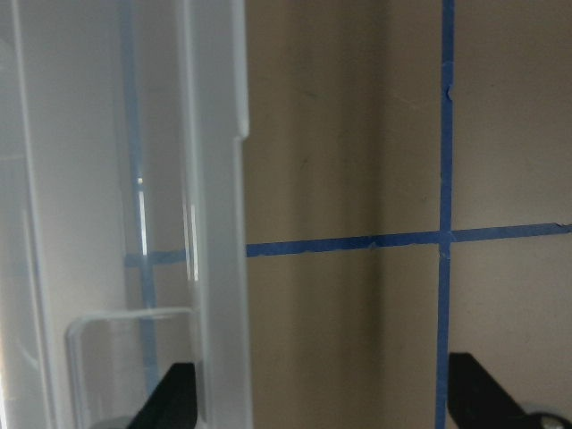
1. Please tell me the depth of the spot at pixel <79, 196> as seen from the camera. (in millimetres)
290
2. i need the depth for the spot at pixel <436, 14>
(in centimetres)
31.0
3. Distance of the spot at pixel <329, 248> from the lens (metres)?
0.324
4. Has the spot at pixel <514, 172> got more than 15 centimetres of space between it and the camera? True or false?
True
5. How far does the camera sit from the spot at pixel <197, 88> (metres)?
0.292
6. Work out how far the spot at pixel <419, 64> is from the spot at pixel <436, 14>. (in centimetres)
3.8
